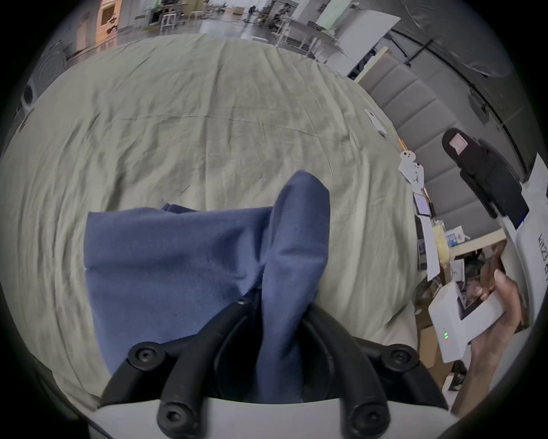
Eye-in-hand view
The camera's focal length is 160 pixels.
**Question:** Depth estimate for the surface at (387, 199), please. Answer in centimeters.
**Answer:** 31.8 centimeters

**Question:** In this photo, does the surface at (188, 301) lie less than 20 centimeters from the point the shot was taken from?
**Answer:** Yes

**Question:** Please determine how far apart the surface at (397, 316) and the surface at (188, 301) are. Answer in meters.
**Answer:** 0.372 meters

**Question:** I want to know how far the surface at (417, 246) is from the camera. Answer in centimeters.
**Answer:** 32.8 centimeters

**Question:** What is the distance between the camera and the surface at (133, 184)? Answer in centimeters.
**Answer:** 13.1 centimeters

